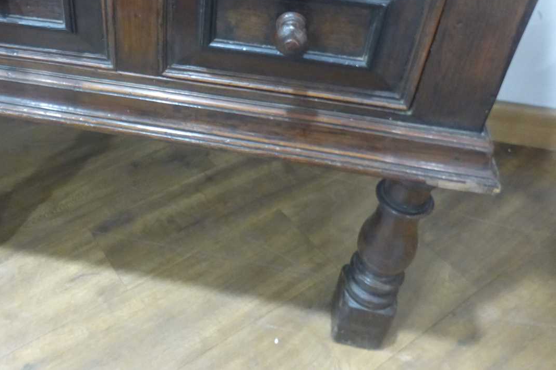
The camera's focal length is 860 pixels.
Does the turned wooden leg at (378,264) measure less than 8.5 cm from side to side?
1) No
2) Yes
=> 2)
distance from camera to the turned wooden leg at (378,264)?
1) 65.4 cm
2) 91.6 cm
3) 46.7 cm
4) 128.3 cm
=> 2)
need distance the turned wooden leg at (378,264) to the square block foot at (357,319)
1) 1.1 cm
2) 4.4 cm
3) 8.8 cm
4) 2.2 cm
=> 3)
